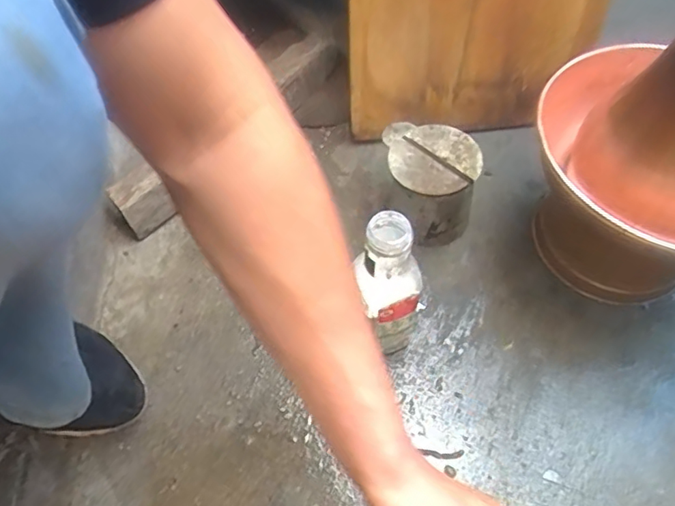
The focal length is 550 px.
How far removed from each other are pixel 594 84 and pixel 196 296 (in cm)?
54.3

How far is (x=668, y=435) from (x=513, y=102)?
454 mm

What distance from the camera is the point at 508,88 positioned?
76.3 centimetres

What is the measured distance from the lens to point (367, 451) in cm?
31.5

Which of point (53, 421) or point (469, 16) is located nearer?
point (53, 421)

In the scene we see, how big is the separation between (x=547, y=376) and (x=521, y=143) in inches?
13.08

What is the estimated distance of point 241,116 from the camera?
0.870 ft

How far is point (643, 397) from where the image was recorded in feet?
1.91

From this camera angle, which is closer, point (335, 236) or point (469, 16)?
point (335, 236)

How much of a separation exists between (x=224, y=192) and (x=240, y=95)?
0.164 ft

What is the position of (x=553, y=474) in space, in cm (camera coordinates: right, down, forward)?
(21.4, 22.1, 54.3)

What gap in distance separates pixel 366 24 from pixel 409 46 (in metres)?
0.07

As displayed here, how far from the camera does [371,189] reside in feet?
2.48

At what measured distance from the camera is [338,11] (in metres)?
0.78

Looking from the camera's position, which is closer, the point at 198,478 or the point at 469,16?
the point at 198,478

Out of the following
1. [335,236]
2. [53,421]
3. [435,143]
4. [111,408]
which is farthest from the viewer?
[435,143]

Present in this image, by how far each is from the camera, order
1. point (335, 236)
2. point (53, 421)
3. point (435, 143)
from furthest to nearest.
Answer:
point (435, 143) > point (53, 421) > point (335, 236)

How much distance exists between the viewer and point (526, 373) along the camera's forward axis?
0.60m

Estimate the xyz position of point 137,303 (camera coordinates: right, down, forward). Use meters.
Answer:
(-0.236, 0.060, 0.645)

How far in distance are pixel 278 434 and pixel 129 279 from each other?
26.1 cm

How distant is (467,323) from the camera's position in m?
0.64

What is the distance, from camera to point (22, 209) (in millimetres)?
163

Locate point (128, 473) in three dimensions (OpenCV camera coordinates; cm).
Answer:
(-20.8, 22.0, 54.5)
